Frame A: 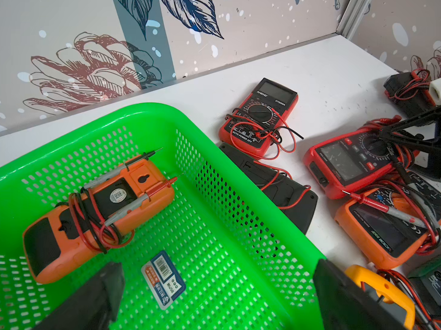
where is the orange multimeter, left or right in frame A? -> left
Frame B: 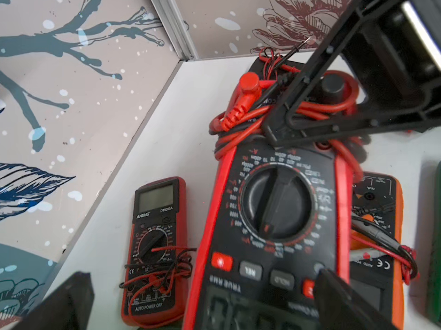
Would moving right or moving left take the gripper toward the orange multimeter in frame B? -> right
